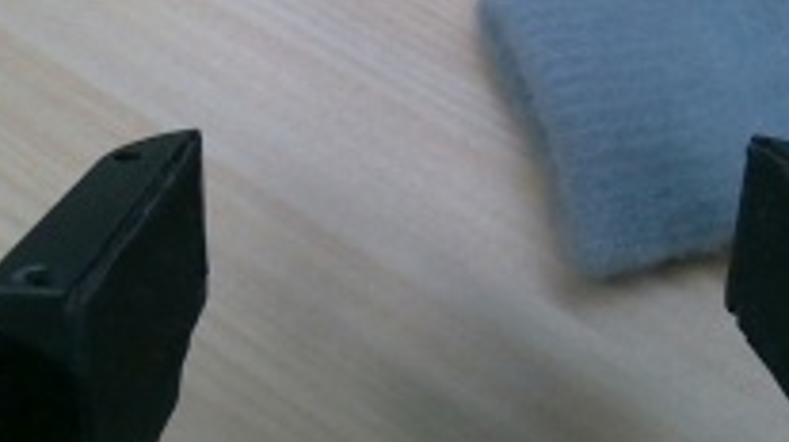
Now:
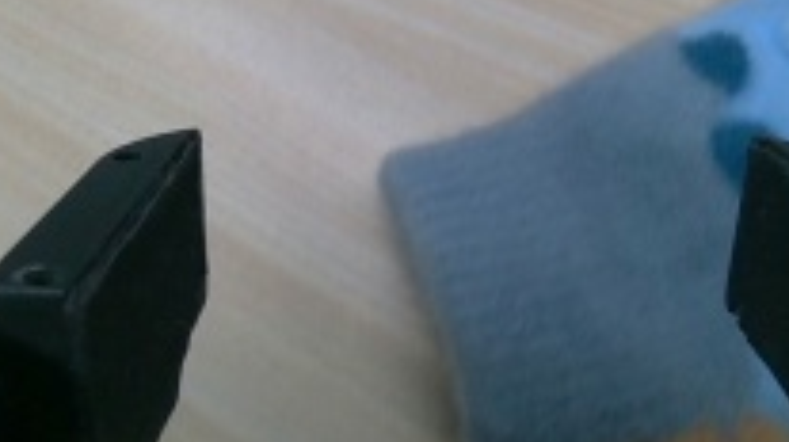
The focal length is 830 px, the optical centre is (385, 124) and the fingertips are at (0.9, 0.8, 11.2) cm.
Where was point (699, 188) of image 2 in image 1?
[785, 17]
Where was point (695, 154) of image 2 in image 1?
out of view
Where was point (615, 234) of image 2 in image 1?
[706, 56]
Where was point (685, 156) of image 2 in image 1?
out of view
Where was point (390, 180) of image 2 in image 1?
[491, 5]
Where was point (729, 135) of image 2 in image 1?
out of view
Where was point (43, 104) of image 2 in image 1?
out of view
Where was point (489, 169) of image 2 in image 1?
out of view
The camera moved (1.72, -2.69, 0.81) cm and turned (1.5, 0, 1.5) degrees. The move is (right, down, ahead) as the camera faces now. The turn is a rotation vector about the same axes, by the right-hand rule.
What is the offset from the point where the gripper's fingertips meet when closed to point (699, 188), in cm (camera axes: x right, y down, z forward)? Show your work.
Match in image 1: (785, 17)
Lens distortion: small
Without the rotation = (785, 17) rotated by (-1.5, 0, -1.5) degrees = (781, 29)
Shift in y = 29 - 188 = -159 px
Pixels from centre = 29 - 124 = -95 px
Depth = (focal length × move down - pixels from centre × move ahead) / shift = (830 × (-2.69) - (-95) × 0.81) / (-159) = (-2232.7 - (-76.95)) / (-159) = -2155.75 / (-159) = 13.6 cm
Right of the camera = (x - centre x) × depth / focal length = (699 - 385) × 13.6 / 830 = 5.1 cm
Down from the camera = (y - centre y) × depth / focal length = (188 - 124) × 13.6 / 830 = 1.0 cm
Offset = (right, down, depth) - fingertips = (5.1, 1.0, 13.6) - (0.9, 0.8, 11.2) = (4.2, 0.2, 2.4) cm
Between the fingers? no
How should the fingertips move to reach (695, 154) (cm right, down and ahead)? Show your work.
Match in image 1: out of view, so can't triangulate
Estimated depth ≈ 13.5 cm
Right of the camera = (x - centre x) × depth / focal length = (695 - 385) × 13.5 / 830 = 5.0 cm
Down from the camera = (y - centre y) × depth / focal length = (154 - 124) × 13.5 / 830 = 0.5 cm
Offset = (right, down, depth) - fingertips = (5.0, 0.5, 13.5) - (0.9, 0.8, 11.2) = (4.1, -0.3, 2.3) cm
Between the fingers? no
